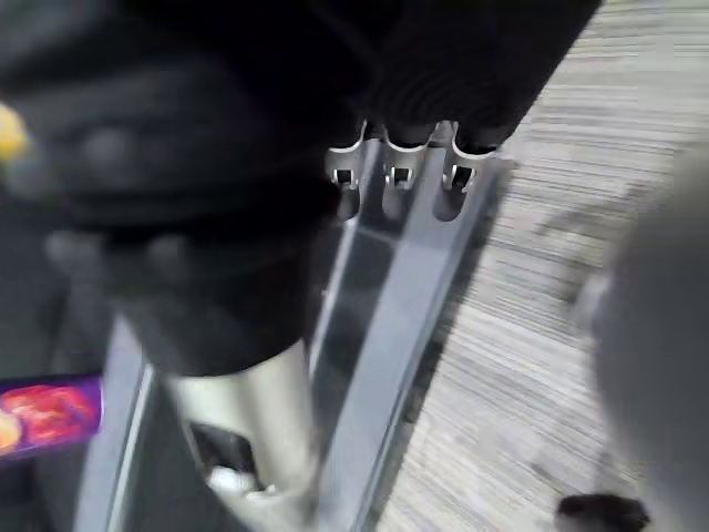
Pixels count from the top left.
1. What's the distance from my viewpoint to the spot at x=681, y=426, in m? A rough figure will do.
0.14
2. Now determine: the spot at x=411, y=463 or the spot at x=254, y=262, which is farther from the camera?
spot at x=411, y=463
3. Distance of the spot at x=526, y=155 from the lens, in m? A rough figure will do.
0.60
